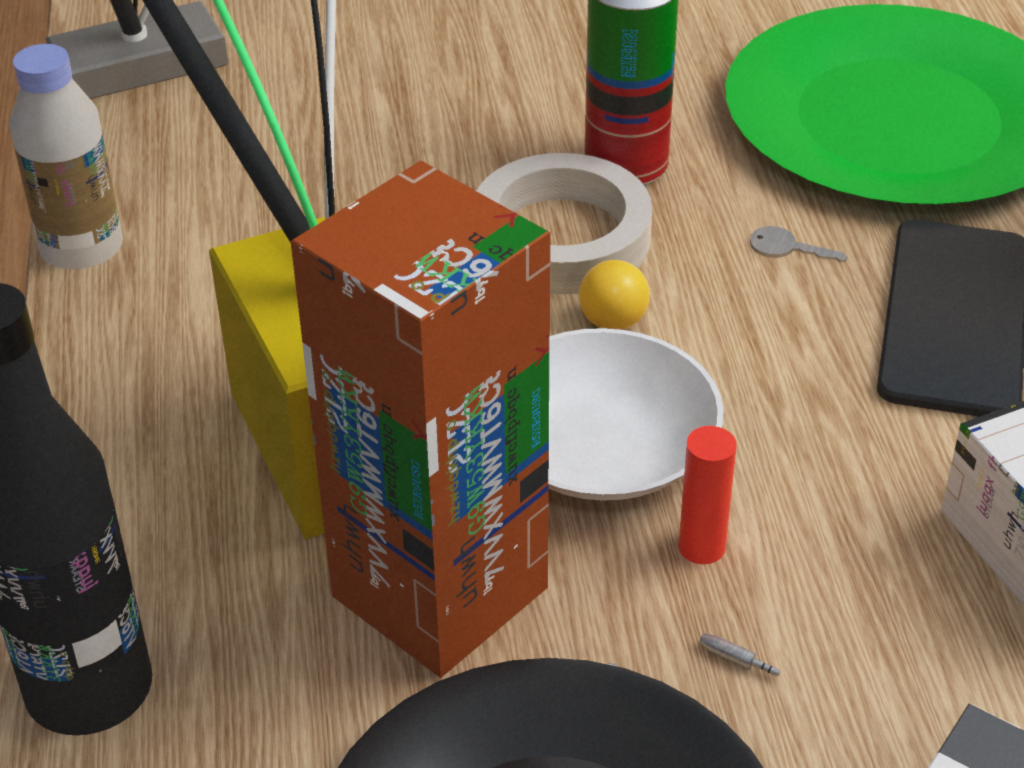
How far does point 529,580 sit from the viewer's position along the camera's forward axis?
867 mm

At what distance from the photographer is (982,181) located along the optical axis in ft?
3.627

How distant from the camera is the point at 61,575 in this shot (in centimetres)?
75.3

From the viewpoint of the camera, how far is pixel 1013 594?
2.891ft

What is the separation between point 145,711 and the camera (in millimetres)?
834

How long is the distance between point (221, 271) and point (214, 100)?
9.5 cm

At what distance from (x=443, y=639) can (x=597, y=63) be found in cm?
39.9

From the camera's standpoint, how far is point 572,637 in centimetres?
86.4

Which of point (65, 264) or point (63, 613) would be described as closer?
point (63, 613)

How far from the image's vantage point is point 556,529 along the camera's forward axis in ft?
3.003

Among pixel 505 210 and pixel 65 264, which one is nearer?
pixel 505 210

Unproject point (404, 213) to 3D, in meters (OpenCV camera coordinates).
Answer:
(-0.044, -0.070, 0.744)

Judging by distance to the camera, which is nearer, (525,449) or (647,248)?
(525,449)

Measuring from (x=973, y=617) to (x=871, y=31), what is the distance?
50.7cm

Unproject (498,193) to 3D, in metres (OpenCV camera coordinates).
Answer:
(-0.008, -0.114, 1.082)

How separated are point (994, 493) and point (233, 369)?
39.5cm

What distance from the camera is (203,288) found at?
1.057m
